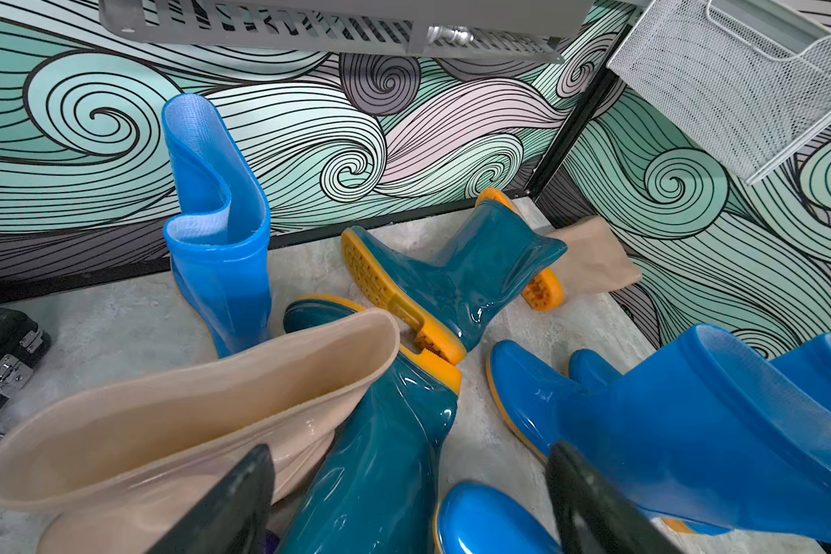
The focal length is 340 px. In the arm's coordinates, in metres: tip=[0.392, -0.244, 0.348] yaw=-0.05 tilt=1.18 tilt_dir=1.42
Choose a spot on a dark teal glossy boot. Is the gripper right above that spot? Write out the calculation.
Dark teal glossy boot: pixel (365, 511)
Spot straight below the gripper: (339, 528)
Offset right in the picture ≈ 0.022 m
Offset up in the picture ≈ 0.012 m
Picture right, in the arm's axes = (cos(yaw), sin(yaw)) = (cos(-0.05), sin(-0.05)) = (0.999, -0.050)
Picture up, in the arm's axes = (-sin(yaw), cos(yaw)) = (0.050, 0.999)
Move = offset right × picture right + offset up × picture up = 0.022 × (0.999, -0.050) + 0.012 × (0.050, 0.999) = (0.023, 0.011) m
Goal = tip + move = (0.392, -0.244) + (0.023, 0.011) = (0.415, -0.233) m
Length of the move = √(0.023² + 0.011²) = 0.025 m
Lined up (within 0.02 m)? 0.025 ≥ 0.02, so no
